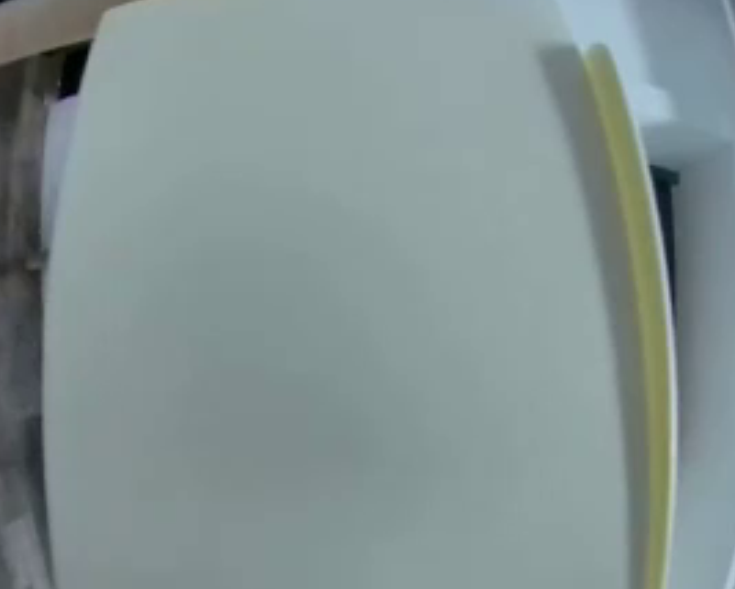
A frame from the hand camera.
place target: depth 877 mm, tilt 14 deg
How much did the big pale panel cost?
I can't tell its price from the photo.
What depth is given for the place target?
877 mm
How far away from the viewer does point (554, 485) sit in centimetres? Round it.
6 cm
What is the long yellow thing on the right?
It looks like a thin, curved strip or edge with a pale outer side, though its exact use isn't clear.
How far apart are point (26, 183) and point (695, 185) in real space, point to point in centimetres? Round it.
180 cm
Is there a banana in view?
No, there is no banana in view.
is the camera less than 8 cm away from the spot @ (337, 444)
yes
